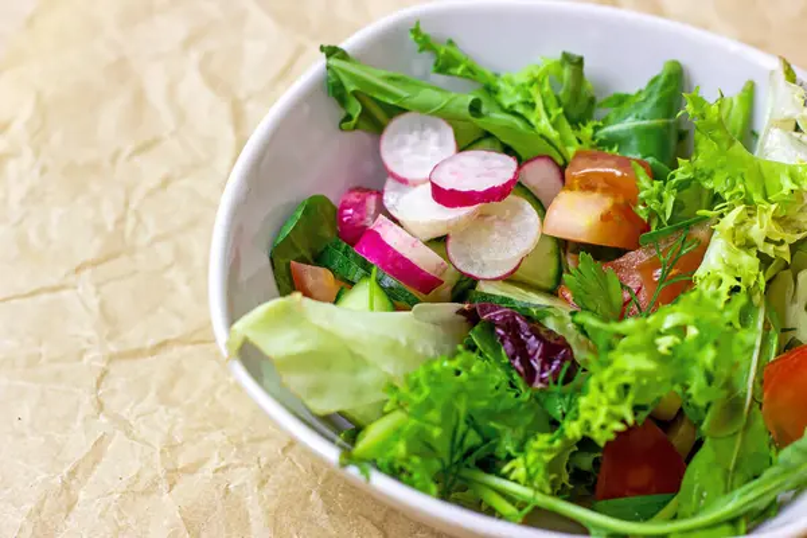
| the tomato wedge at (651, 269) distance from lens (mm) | 394 |
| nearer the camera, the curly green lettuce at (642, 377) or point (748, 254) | curly green lettuce at (642, 377) |
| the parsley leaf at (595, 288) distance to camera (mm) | 375 |
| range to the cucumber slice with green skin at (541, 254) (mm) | 409 |
